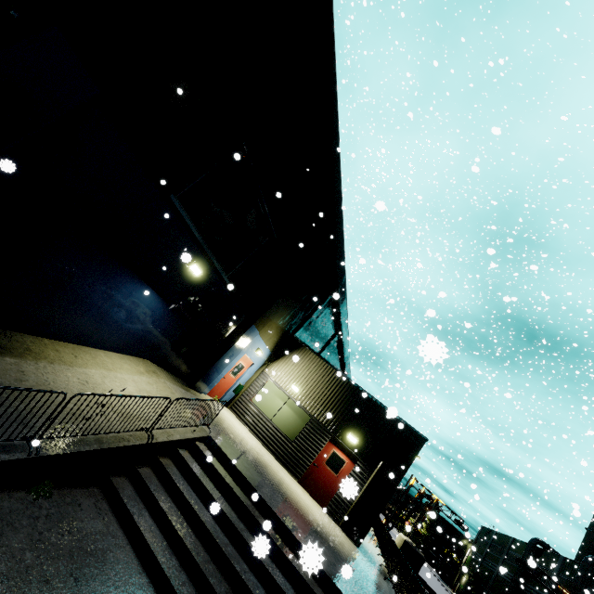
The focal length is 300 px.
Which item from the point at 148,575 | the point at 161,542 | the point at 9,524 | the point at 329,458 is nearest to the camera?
the point at 9,524

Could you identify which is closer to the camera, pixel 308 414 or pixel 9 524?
pixel 9 524

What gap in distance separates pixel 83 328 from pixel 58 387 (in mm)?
2158

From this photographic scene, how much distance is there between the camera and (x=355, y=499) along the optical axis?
12.3 meters

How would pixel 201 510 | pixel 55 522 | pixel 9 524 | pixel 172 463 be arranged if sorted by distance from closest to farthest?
pixel 9 524 → pixel 55 522 → pixel 201 510 → pixel 172 463

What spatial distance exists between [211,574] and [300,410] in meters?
9.69

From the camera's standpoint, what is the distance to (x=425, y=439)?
12914mm

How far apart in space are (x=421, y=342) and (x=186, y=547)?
6113 millimetres

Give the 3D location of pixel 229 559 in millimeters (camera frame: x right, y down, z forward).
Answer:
(-1259, 4907, 5559)

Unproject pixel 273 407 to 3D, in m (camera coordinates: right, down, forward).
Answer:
(-1.20, 5.60, 15.01)

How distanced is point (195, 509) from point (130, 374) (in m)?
3.96

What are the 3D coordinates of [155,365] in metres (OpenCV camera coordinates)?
(-4.85, 2.34, 10.17)

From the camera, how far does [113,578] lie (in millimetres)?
4312

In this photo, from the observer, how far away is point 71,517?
15.1 ft

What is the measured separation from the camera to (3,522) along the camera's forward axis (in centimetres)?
376

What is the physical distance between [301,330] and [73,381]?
38.7ft

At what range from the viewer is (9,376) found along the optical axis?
5273 mm

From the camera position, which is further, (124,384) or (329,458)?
(329,458)

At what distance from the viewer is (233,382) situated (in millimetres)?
14805

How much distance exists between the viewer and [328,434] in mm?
13844

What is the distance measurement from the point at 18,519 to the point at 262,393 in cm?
1188

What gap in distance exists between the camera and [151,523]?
18.1 feet

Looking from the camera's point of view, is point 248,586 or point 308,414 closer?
point 248,586
